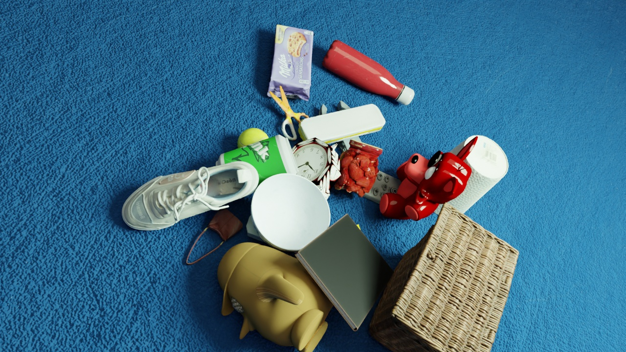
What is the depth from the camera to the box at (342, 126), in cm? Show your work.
Edge pixels: (299, 133), (382, 115)
Physical span across the view ≈ 18.9 cm
Span in pixels = √((382 − 299)² + (133 − 115)²) = 85 px
Focal length ≈ 450 px
Depth = focal length × physical span / span in pixels = 450 × 18.9 / 85 = 100.1 cm
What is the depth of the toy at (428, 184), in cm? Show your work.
Edge pixels: (379, 204), (477, 139)
Physical span across the view ≈ 23.4 cm
Span in pixels = √((477 − 379)² + (204 − 139)²) = 118 px
Depth = focal length × physical span / span in pixels = 450 × 23.4 / 118 = 89.2 cm
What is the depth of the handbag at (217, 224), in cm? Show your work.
Edge pixels: (185, 263), (238, 218)
Physical span across the view ≈ 12.4 cm
Span in pixels = √((238 − 185)² + (263 − 218)²) = 70 px
Depth = focal length × physical span / span in pixels = 450 × 12.4 / 70 = 79.7 cm
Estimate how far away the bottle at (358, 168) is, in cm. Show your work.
Edge pixels: (364, 143), (350, 192)
Physical span across the view ≈ 10.6 cm
Span in pixels = √((364 − 350)² + (192 − 143)²) = 51 px
Depth = focal length × physical span / span in pixels = 450 × 10.6 / 51 = 93.5 cm
